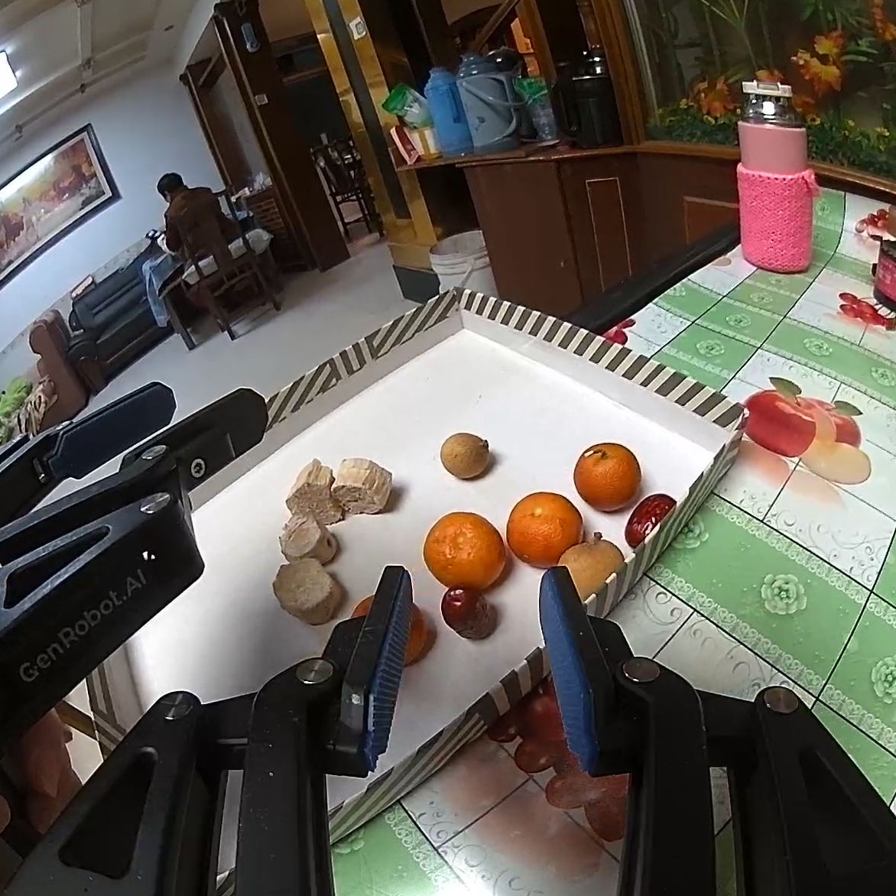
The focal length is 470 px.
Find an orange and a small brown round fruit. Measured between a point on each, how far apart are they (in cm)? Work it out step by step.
Orange: at (542, 524), depth ≈ 19.0 cm
Small brown round fruit: at (465, 455), depth ≈ 24.0 cm
Offset across the image ≈ 4.3 cm
Depth offset = 24.0 - 19.0 = 5.0 cm
Straight-line distance = sqrt(offset across the image^2 + depth offset^2) = sqrt(4.3^2 + 5.0^2) = 6.6 cm
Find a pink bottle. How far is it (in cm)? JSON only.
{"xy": [776, 183], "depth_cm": 29.5}
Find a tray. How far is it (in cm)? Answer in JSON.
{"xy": [517, 376], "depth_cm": 30.1}
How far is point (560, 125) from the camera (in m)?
1.179
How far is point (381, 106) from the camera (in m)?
1.481
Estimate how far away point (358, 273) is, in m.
3.037
